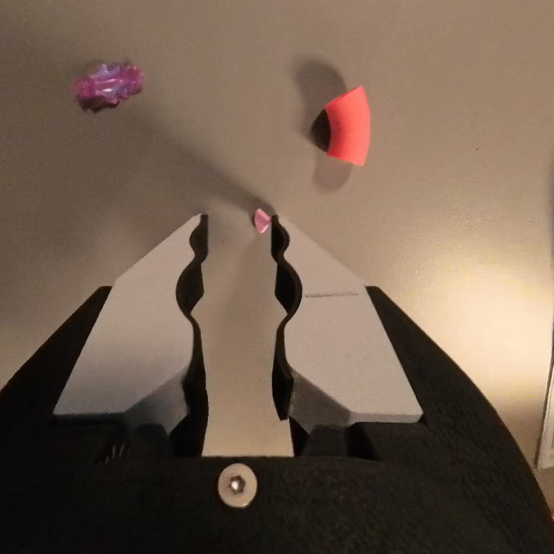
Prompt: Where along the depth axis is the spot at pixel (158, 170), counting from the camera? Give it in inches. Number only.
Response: 5.5

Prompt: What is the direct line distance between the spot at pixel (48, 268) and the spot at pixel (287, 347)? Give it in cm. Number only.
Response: 13.4

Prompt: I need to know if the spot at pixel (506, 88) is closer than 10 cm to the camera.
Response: nope

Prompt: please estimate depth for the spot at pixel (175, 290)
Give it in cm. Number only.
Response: 9.2

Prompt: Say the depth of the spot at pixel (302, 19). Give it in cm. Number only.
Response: 12.4

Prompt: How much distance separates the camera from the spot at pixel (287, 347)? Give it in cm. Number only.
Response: 7.9

